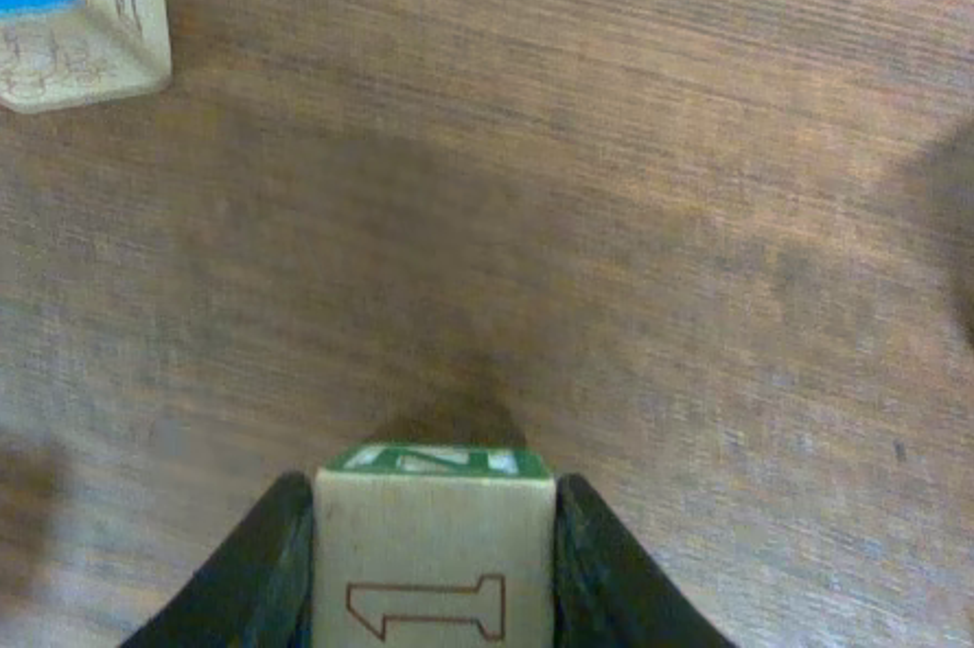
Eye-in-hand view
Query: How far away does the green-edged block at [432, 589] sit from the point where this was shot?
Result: 8.2 cm
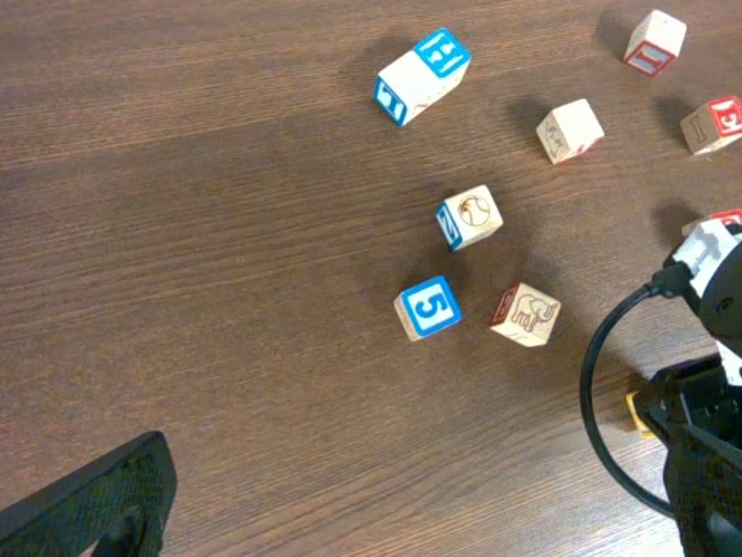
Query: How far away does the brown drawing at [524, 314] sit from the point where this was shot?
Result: 31.7 cm
